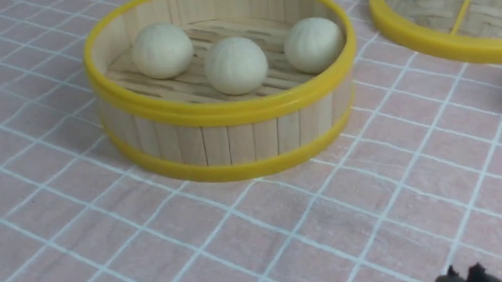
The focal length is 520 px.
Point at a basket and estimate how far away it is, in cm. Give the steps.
Location: (197, 134)
Edges: (97, 96), (352, 64)
Size in the image = sqrt((352 - 97)^2 + (96 - 64)^2) = 257 px
True size ≈ 19.9 cm
Depth = focal length * true size / size in the image = 520 * 19.9 / 257 = 40.3 cm
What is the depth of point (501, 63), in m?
0.517
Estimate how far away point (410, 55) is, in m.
0.540
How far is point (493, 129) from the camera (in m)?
0.443
